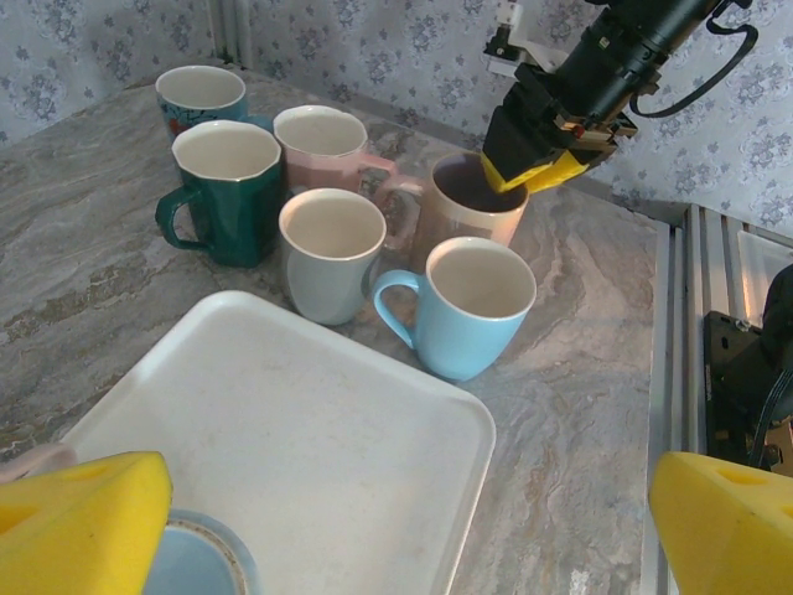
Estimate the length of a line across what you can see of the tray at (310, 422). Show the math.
Physical span ≈ 27.3 cm
Edges: (119, 380), (466, 537)
Apparent span = √((466 − 119)² + (537 − 380)²) = 381 px
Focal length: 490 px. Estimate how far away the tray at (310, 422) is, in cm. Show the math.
Distance = focal length × physical span / apparent span = 490 × 27.3 / 381 = 35.1 cm
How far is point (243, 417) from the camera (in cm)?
36.3
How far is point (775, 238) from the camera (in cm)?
64.2
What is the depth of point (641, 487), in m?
0.380
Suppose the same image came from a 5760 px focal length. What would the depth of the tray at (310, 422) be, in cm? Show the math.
Distance = focal length × physical span / apparent span = 5760 × 27.3 / 381 = 412.7 cm
